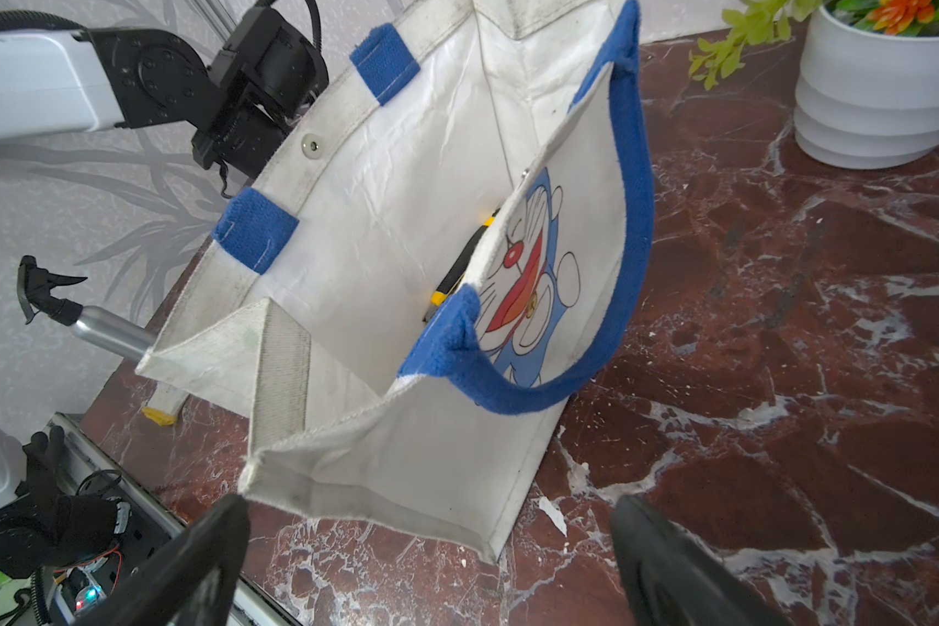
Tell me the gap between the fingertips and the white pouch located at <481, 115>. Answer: 12 in
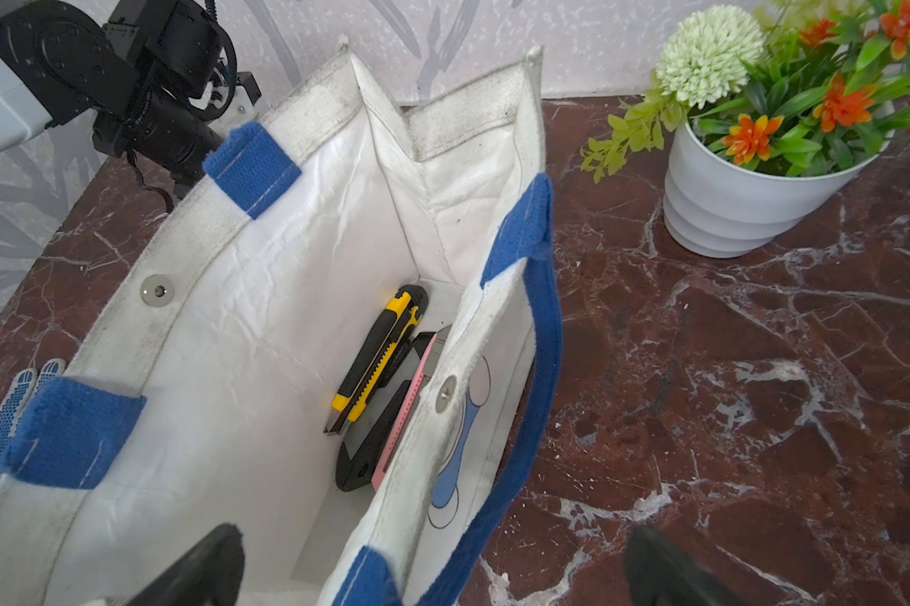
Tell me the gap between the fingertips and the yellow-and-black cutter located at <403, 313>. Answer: 11 in
